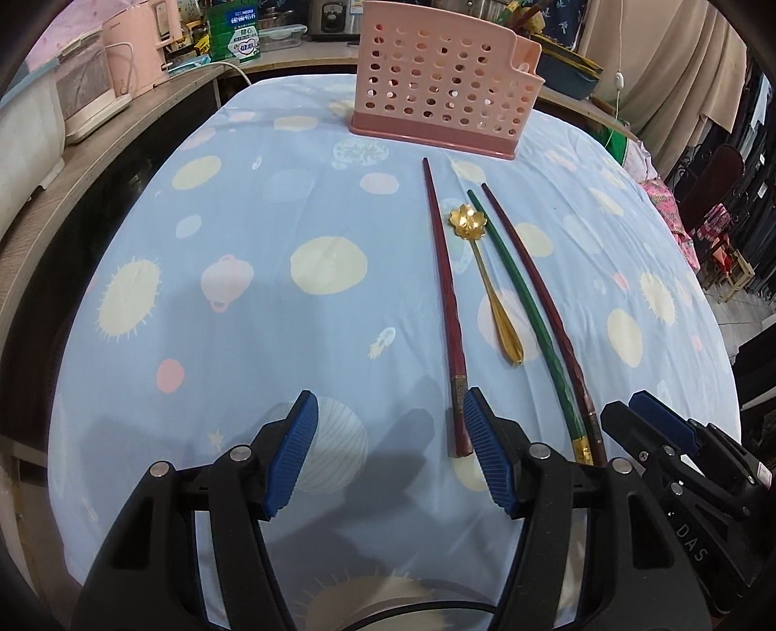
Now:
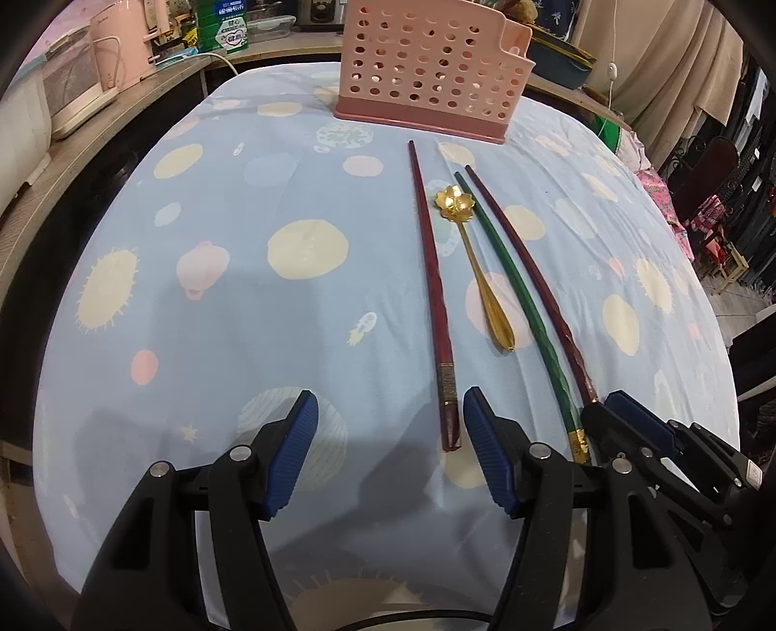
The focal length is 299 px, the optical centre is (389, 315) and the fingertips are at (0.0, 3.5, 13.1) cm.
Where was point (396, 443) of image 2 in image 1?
[411, 451]
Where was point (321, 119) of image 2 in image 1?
[337, 135]
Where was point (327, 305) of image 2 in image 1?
[348, 320]
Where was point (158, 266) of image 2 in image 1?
[181, 277]
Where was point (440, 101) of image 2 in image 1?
[452, 118]
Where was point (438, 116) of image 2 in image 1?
[450, 132]
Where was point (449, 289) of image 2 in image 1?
[462, 305]
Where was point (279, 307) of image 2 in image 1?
[302, 322]
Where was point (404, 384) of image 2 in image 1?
[420, 396]
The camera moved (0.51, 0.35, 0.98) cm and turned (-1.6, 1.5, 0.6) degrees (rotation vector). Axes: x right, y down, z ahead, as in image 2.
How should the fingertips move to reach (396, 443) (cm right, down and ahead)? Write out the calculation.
Match in image 1: (411, 451)
Lens distortion: small
With the camera's turn undone = (411, 451) rotated by (1.6, -1.5, -0.6) degrees = (404, 441)
Disparity in x = 404 - 396 = 8 px, too small to triangulate
Estimated depth ≈ 12.0 cm
Right of the camera ≈ 0.3 cm
Down from the camera ≈ 5.5 cm
Offset = (right, down, depth) - fingertips = (0.3, 5.5, 12.0) - (0.0, 3.5, 13.1) = (0.3, 2.0, -1.1) cm
Between the fingers? maybe
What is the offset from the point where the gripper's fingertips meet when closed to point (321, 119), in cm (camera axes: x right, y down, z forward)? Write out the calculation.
Match in image 1: (337, 135)
Lens distortion: too large to triangulate
Estimated depth ≈ 23.9 cm
Right of the camera ≈ -6.5 cm
Down from the camera ≈ -18.9 cm
Offset = (right, down, depth) - fingertips = (-6.5, -18.9, 23.9) - (0.0, 3.5, 13.1) = (-6.5, -22.4, 10.8) cm
Between the fingers? no
